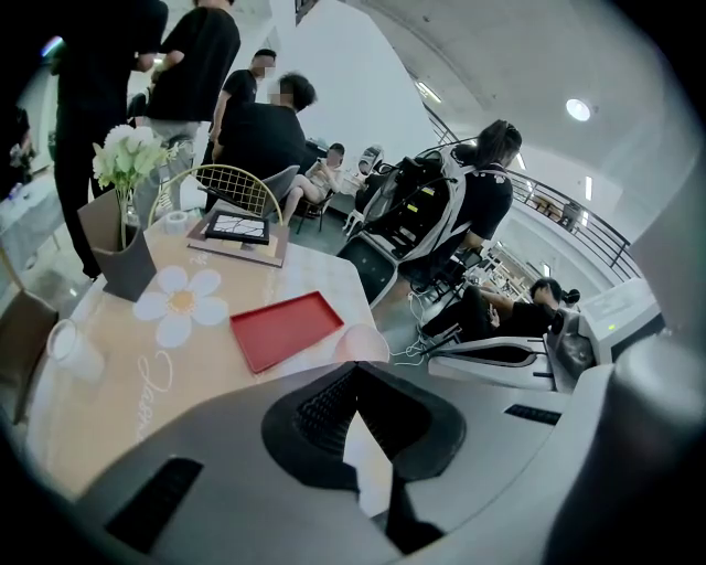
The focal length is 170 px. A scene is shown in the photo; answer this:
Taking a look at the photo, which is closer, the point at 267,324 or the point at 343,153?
the point at 267,324

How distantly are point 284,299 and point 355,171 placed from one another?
3236 millimetres

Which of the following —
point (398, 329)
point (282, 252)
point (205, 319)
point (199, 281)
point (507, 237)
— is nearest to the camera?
point (205, 319)

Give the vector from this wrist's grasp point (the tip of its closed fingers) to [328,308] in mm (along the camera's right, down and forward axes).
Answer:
(-67, 6, 252)

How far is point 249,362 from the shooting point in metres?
0.21

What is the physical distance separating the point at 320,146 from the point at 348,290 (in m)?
2.31

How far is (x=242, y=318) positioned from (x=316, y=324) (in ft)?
0.45

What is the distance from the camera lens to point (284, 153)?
651 mm

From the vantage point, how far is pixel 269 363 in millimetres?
225

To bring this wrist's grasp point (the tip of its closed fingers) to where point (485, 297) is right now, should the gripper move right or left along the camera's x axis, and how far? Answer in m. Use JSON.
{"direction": "right", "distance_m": 1.028}

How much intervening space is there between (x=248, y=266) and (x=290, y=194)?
1564 millimetres

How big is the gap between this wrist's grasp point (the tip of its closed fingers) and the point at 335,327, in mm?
241

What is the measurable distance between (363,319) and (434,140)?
4268 mm

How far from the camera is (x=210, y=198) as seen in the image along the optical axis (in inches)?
19.77

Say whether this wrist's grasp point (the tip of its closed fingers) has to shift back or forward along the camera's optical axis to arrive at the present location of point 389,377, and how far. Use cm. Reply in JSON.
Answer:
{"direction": "back", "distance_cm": 3.2}

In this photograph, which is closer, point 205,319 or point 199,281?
point 205,319

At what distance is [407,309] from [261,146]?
1.92 metres

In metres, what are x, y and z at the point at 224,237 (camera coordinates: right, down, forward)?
(-0.293, -0.099, 0.313)

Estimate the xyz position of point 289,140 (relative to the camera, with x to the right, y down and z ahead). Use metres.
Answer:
(-0.318, -0.691, 0.640)

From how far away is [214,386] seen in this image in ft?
0.53

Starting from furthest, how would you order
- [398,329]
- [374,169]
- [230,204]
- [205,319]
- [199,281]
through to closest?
[374,169] > [398,329] > [230,204] > [199,281] > [205,319]

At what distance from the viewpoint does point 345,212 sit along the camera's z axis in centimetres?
308.6

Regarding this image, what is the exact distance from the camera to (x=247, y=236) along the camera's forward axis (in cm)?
34.4

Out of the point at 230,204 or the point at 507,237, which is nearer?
the point at 230,204

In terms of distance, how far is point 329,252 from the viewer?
1.99m

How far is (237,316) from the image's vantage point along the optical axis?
0.787ft

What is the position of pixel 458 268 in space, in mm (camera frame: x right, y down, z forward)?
(1590, -197, 2308)
